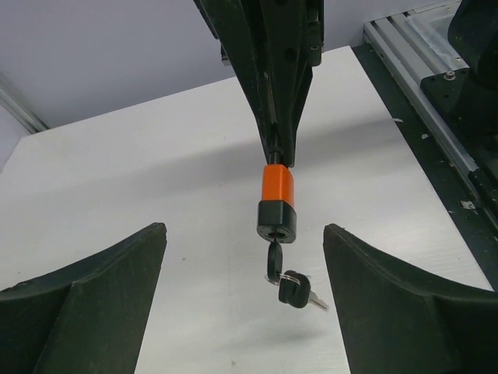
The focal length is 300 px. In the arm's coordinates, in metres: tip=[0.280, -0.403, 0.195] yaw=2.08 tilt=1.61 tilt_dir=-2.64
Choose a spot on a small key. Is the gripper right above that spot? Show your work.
Small key: pixel (296, 294)
Where the gripper would land: (263, 269)
Gap right in the image ≈ 0.015 m
Gap up in the image ≈ -0.006 m
Image right, in the arm's axes = (cos(yaw), sin(yaw)) = (cos(2.08), sin(2.08)) = (-0.487, 0.873)
Image up, in the arm's axes = (-sin(yaw), cos(yaw)) = (-0.873, -0.487)
Move = gap right · image right + gap up · image up = 0.015 · (-0.487, 0.873) + (-0.006) · (-0.873, -0.487) = (-0.002, 0.016) m
Goal = tip + move = (0.280, -0.403) + (-0.002, 0.016) = (0.278, -0.387) m
Length of the move = √((-0.002)² + 0.016²) = 0.016 m
Lined up (within 0.02 m)? 0.016 < 0.02, so yes
